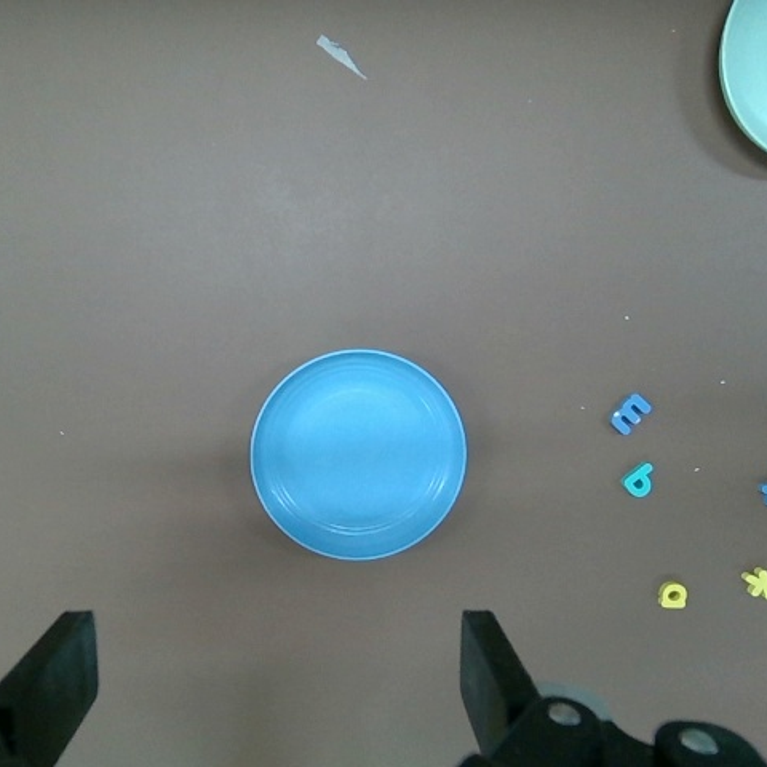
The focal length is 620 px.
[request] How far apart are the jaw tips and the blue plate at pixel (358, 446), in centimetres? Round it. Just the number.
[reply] 42
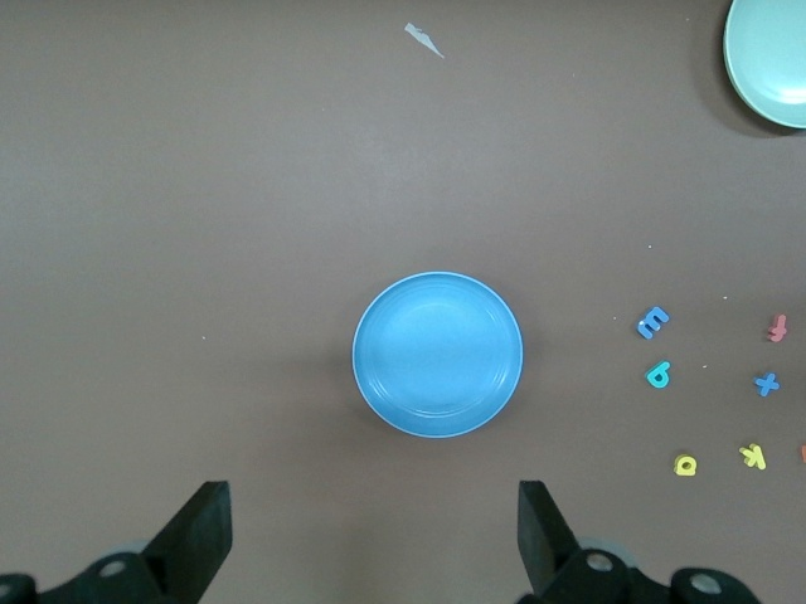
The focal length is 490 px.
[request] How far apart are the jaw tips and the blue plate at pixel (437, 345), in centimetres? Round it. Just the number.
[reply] 42
